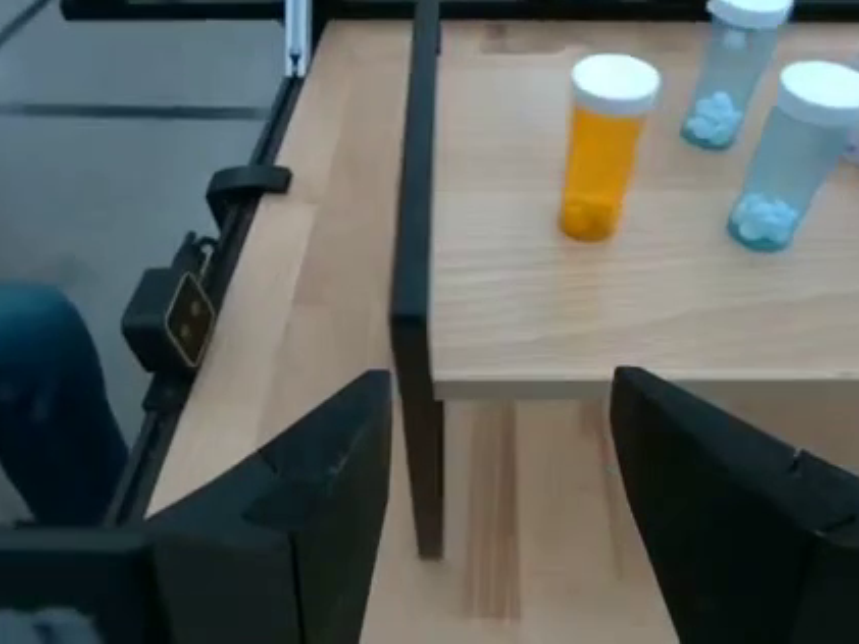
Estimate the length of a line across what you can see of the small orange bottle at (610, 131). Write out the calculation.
Physical size ≈ 6.3 cm
Edge pixels: (602, 239), (617, 56)
Size in the image = sqrt((617 - 602)^2 + (239 - 56)^2) = 184 px
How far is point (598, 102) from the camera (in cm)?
19.7
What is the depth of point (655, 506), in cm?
8.9
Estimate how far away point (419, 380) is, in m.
0.20
